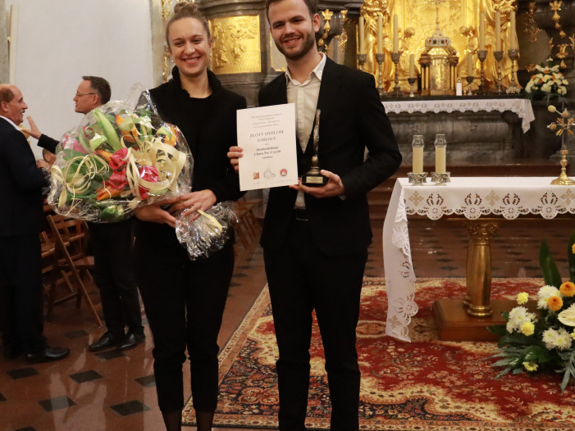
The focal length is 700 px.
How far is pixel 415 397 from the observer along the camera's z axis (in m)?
3.92

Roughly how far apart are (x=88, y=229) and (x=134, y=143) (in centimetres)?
309

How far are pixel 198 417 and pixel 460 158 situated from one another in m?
9.51

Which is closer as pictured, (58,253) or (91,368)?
(91,368)

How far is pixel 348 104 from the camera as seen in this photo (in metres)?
2.72

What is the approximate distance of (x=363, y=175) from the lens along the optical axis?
2.68 m

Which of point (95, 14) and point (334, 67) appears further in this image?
point (95, 14)

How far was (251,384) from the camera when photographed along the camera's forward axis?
4154 mm

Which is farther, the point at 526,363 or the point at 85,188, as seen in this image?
the point at 526,363

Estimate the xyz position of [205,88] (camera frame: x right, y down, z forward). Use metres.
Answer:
(-0.33, -0.51, 2.80)

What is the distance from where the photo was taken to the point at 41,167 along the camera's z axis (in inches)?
181

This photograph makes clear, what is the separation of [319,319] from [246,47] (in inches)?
364

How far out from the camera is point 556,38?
39.8 ft

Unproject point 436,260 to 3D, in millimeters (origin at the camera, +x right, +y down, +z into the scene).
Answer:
(1612, 486, 7664)

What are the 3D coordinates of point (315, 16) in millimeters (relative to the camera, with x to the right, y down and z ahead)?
(106, -767, 2731)

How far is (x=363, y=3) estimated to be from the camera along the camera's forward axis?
42.2ft

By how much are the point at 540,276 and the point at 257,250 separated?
3309 millimetres

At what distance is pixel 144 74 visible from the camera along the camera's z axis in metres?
10.6

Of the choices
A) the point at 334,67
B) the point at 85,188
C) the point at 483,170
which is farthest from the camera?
the point at 483,170

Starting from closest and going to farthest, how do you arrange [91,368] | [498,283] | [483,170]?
1. [91,368]
2. [498,283]
3. [483,170]

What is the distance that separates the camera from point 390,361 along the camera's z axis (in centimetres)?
453

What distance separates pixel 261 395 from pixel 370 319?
5.74 feet

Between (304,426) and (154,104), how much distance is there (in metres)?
1.59
